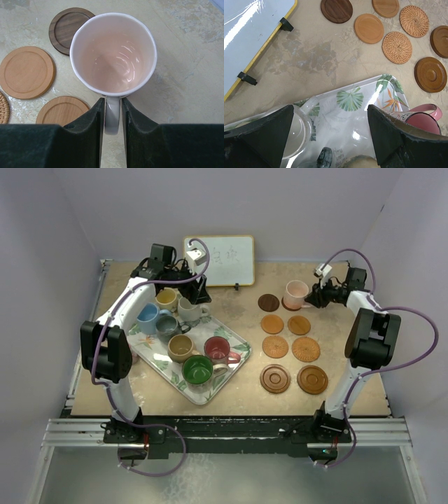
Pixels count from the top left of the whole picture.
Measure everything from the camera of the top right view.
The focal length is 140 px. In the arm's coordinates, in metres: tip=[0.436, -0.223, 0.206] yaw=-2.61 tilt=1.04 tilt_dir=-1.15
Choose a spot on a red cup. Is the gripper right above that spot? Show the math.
Red cup: pixel (423, 119)
Where the gripper would land: (319, 110)
Gap right in the image ≈ 0.188 m
Gap up in the image ≈ -0.017 m
Image right, in the arm's axes = (cos(yaw), sin(yaw)) = (cos(-2.61), sin(-2.61)) = (-0.862, -0.507)
Image up, in the arm's axes = (-sin(yaw), cos(yaw)) = (0.507, -0.862)
Move = gap right × image right + gap up × image up = 0.188 × (-0.862, -0.507) + (-0.017) × (0.507, -0.862) = (-0.171, -0.081) m
New position = tip + move = (0.436, -0.223) + (-0.171, -0.081) = (0.265, -0.304) m
Distance to move = √((-0.171)² + (-0.081)²) = 0.189 m
Lined up (within 0.02 m)? 0.189 ≥ 0.02, so no
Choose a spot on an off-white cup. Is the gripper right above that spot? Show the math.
Off-white cup: pixel (294, 133)
Where the gripper would land: (319, 110)
Gap right in the image ≈ -0.046 m
Gap up in the image ≈ -0.037 m
Image right, in the arm's axes = (cos(yaw), sin(yaw)) = (cos(-2.61), sin(-2.61)) = (-0.862, -0.507)
Image up, in the arm's axes = (-sin(yaw), cos(yaw)) = (0.507, -0.862)
Move = gap right × image right + gap up × image up = -0.046 × (-0.862, -0.507) + (-0.037) × (0.507, -0.862) = (0.021, 0.055) m
New position = tip + move = (0.436, -0.223) + (0.021, 0.055) = (0.457, -0.168) m
Distance to move = √(0.021² + 0.055²) = 0.059 m
Lined up (within 0.02 m)? 0.059 ≥ 0.02, so no
